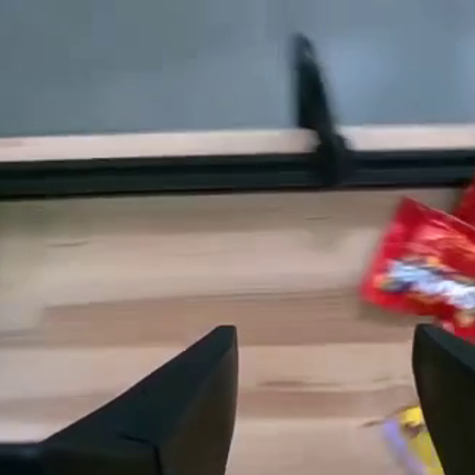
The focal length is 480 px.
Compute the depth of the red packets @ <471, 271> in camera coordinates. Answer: 0.278 m
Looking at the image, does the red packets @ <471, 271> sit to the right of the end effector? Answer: yes
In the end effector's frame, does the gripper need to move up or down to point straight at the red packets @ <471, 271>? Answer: down
